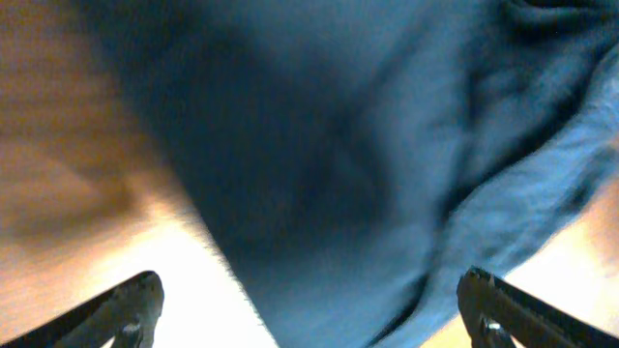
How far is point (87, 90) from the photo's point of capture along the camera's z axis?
112 mm

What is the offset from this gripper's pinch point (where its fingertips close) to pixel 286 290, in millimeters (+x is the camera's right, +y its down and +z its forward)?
(-12, 22, 56)

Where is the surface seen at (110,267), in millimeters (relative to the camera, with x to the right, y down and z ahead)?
(-77, 35, 119)

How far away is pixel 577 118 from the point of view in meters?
0.24

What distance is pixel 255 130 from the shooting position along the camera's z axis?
5.49 inches

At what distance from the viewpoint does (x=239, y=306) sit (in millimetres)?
142

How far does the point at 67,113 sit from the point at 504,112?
242mm

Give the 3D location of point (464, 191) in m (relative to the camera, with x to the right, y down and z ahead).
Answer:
(0.099, 0.011, 0.203)

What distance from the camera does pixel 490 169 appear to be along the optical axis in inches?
8.30

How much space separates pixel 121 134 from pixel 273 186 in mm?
64

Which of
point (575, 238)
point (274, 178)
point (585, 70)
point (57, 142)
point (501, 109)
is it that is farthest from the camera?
point (575, 238)

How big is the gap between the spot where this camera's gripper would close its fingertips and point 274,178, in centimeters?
6.2

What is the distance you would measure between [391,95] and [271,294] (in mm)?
121

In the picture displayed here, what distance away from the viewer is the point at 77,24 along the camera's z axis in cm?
10.9

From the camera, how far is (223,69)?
129 mm

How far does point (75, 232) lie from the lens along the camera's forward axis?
11.3 cm

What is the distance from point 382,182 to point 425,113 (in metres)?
0.05

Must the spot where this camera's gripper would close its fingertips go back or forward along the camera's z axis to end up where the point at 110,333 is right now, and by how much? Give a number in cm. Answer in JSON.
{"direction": "back", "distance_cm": 2.3}

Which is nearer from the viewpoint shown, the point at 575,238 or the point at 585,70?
the point at 585,70

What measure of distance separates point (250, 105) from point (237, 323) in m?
0.10

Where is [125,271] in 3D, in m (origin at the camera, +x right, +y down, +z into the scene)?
(-0.073, 0.038, 0.121)

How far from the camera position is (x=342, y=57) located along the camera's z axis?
6.12 inches

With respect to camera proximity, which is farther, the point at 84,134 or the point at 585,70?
the point at 585,70

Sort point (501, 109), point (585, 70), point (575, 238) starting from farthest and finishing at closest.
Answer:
point (575, 238) > point (585, 70) > point (501, 109)

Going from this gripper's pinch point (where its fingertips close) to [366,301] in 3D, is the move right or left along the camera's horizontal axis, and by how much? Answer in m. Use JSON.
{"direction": "right", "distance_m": 0.030}

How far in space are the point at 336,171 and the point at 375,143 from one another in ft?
0.09

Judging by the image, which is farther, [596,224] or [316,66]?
[596,224]
